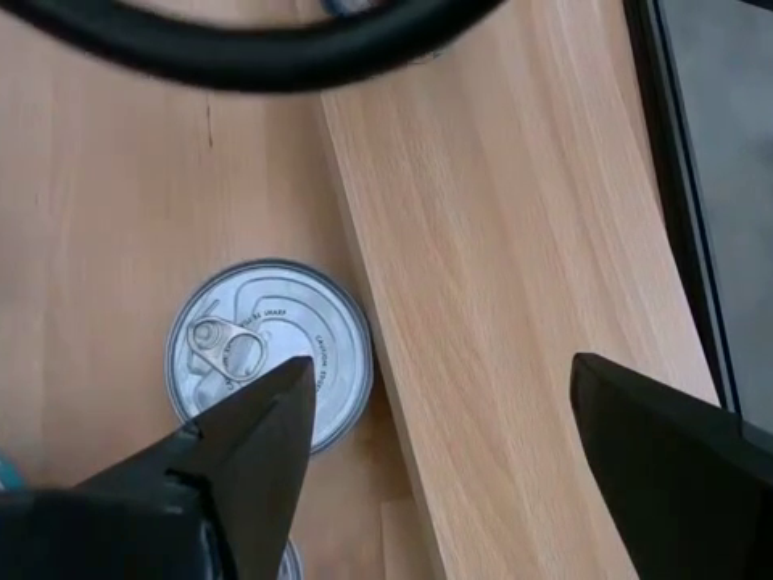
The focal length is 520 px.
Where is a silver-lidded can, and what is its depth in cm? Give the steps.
Pixel: (271, 313)
Edge pixels: (175, 325), (373, 374)
Span in the image = sqrt((373 - 175)**2 + (374 - 325)**2) = 204 px
Actual span ~ 8.5 cm
Distance = focal length * actual span / span in the image = 520 * 8.5 / 204 = 21.7 cm
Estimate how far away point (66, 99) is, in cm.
23.4
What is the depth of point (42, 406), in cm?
20.7
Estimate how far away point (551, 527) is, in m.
0.240
